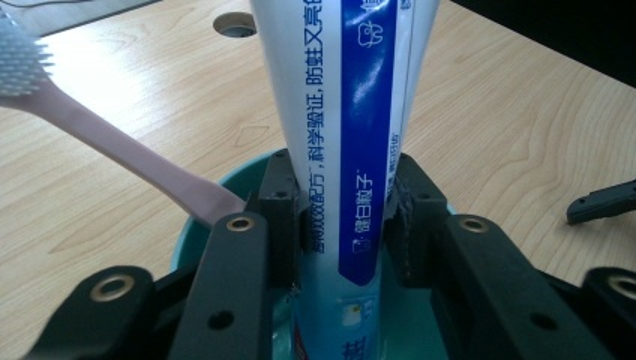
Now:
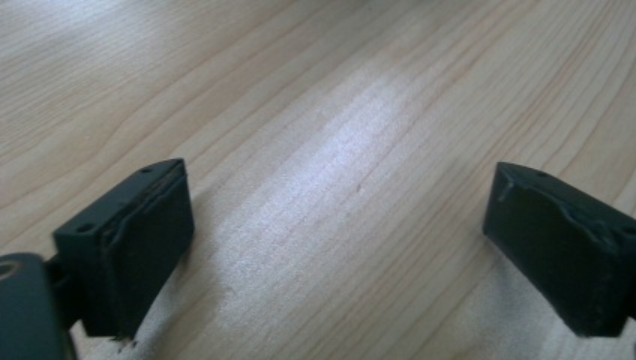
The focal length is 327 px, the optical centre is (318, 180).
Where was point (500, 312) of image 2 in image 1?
out of view
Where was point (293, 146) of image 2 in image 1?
out of view
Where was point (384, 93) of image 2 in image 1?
out of view
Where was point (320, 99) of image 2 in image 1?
out of view
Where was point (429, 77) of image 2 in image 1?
out of view
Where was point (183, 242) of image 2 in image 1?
on the gripper
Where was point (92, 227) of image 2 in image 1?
on the gripper
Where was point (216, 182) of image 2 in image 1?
out of view
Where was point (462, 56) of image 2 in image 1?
out of view
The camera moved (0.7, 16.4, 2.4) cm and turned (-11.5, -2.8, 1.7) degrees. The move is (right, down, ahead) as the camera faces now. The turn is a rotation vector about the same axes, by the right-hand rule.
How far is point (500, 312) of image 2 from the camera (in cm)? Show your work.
In image 1: out of view, so can't triangulate
Depth by eye ≈ 9.2 cm
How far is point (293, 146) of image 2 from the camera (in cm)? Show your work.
In image 1: out of view, so can't triangulate
Depth by eye ≈ 11.1 cm
